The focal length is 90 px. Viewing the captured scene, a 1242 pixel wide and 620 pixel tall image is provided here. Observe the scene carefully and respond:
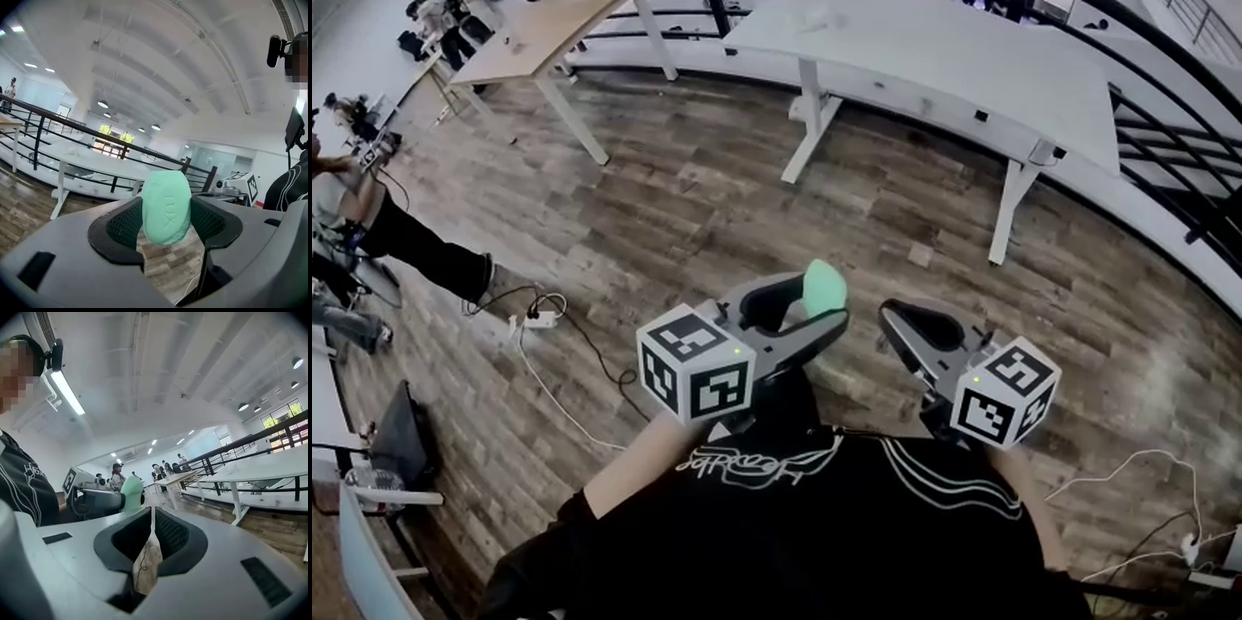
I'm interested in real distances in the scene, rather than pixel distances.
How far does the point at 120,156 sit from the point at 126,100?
5.222 m

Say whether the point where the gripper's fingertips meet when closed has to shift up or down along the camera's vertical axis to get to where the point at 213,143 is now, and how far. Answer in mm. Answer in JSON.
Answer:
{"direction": "up", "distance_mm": 479}

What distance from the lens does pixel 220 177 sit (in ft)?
12.837

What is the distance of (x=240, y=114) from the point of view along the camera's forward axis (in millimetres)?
2292

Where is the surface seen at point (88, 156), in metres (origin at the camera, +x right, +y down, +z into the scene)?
(-0.703, 0.023, 0.887)

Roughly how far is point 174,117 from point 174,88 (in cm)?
237.5

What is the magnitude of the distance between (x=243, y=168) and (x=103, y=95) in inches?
360.93

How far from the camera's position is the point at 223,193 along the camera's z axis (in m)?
0.168

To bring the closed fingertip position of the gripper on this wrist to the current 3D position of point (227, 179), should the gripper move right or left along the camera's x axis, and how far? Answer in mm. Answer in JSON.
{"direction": "right", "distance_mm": 177}

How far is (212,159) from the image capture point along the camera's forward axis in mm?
4615

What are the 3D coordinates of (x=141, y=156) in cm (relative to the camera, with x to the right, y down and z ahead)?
(-118.5, 25.9, 873.6)

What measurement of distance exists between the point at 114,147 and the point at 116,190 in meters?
6.760

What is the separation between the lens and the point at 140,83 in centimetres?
356.8

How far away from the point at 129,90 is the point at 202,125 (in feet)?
13.703

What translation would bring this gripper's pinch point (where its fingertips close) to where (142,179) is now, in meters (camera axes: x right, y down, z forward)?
(-0.137, 0.198, 0.772)

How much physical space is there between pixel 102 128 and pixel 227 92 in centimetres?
820.9

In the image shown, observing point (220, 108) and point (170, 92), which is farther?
point (170, 92)

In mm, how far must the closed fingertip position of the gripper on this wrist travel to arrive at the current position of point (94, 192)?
1661

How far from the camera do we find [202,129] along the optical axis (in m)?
3.698

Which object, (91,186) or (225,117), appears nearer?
(91,186)

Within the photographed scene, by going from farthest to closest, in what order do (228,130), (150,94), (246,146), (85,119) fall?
(85,119) → (150,94) → (228,130) → (246,146)

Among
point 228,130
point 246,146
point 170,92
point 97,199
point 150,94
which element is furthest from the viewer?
point 150,94

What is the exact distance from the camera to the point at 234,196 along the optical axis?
14.3 cm

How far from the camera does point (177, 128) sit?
5278mm

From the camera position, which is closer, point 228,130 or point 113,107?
point 228,130

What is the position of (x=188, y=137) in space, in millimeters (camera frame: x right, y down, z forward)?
(1756, -839, 4310)

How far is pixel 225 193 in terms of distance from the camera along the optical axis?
0.165 m
